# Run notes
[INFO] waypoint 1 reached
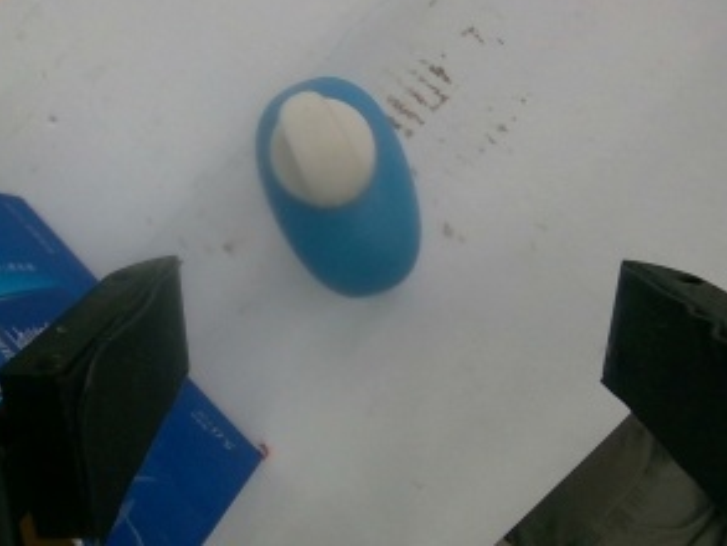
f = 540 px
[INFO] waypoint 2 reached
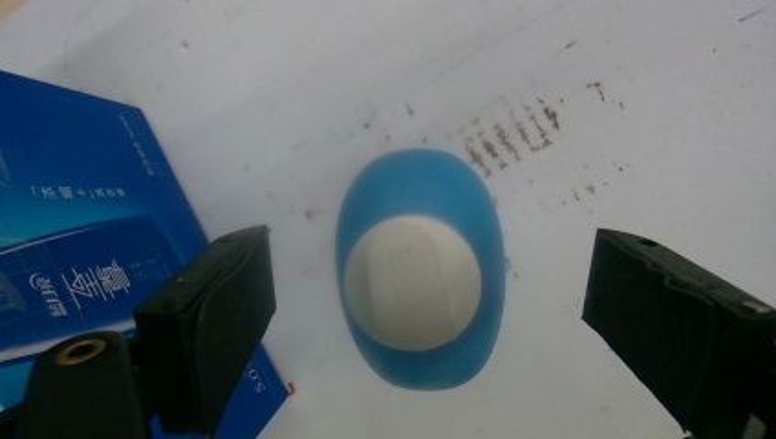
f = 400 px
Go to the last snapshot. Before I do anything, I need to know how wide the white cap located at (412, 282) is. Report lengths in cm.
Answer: That'd be about 3.1 centimetres.
